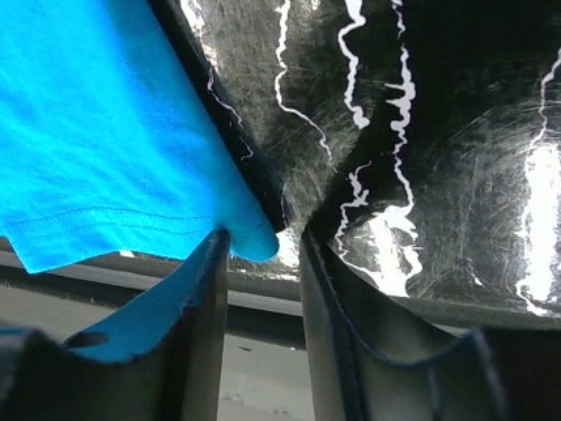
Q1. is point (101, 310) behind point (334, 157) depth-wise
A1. yes

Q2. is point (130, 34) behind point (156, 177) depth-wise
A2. no

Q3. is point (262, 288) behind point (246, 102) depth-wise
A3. yes

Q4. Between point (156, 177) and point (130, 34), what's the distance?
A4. 43 millimetres

